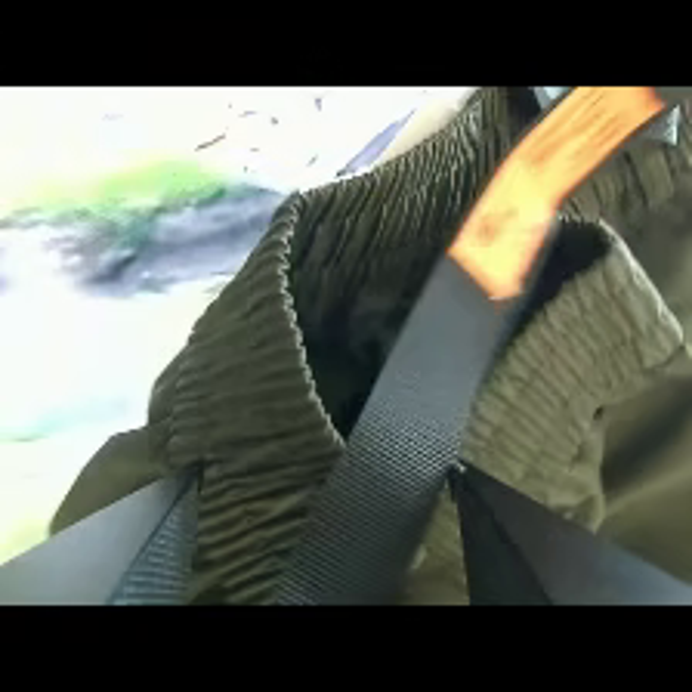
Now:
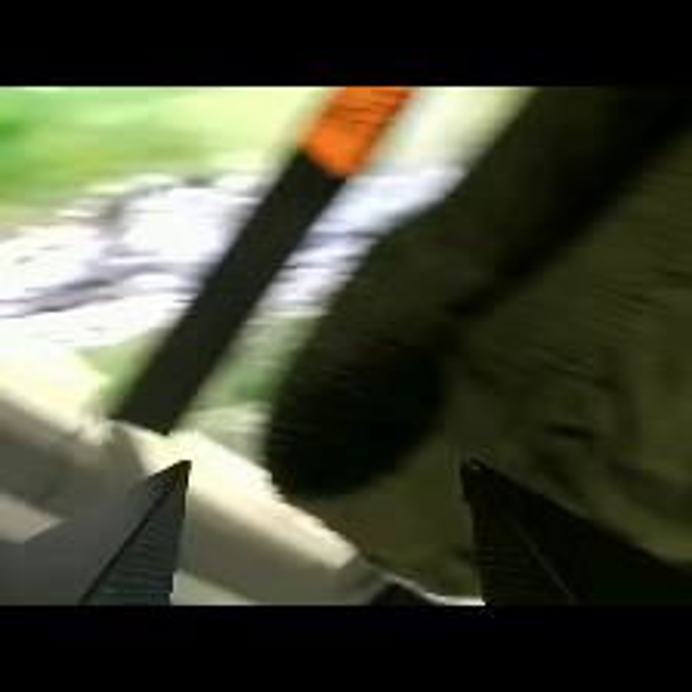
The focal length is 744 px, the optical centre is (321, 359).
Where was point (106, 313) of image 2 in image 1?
out of view
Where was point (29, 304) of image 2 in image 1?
out of view
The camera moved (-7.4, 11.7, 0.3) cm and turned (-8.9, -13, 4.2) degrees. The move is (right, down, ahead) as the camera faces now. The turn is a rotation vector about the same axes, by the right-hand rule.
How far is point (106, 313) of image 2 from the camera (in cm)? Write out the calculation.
Same point in image 1: out of view, so can't triangulate
Depth by eye: about 26.5 cm
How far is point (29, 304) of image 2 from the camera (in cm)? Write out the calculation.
Same point in image 1: out of view, so can't triangulate
Depth by eye: about 25.2 cm
